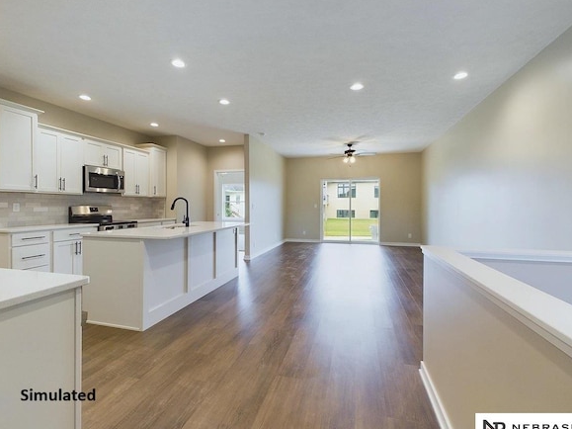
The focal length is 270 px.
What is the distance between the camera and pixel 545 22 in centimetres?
220

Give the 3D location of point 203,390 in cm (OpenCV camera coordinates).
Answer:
(-55, 116, 183)

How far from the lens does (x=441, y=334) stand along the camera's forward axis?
1.70 m

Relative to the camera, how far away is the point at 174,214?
6246 millimetres

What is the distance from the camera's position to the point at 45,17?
2118mm

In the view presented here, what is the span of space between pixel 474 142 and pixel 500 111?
2.71 feet

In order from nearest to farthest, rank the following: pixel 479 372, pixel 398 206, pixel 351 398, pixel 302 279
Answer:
pixel 479 372
pixel 351 398
pixel 302 279
pixel 398 206

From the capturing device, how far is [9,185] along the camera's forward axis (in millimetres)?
3365

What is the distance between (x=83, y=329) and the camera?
2642 mm

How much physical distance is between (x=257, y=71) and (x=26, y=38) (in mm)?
2121

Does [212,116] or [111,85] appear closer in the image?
[111,85]

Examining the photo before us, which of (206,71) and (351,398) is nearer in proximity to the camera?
(351,398)

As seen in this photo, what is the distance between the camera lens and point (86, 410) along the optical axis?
163 cm

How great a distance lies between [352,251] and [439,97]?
4.35 metres

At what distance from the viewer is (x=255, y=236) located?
6494 mm

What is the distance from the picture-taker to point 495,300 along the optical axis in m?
1.04

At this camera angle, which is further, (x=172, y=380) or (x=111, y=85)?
(x=111, y=85)

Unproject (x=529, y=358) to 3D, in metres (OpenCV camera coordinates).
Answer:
(0.75, 0.45, 0.88)

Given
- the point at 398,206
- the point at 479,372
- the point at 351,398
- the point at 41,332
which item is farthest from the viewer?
the point at 398,206

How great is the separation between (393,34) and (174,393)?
3.23 metres

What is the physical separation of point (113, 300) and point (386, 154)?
25.7 feet

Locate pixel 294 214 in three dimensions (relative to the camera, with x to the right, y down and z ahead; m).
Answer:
(0.29, 0.01, 9.14)

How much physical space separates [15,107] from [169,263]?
2854 millimetres
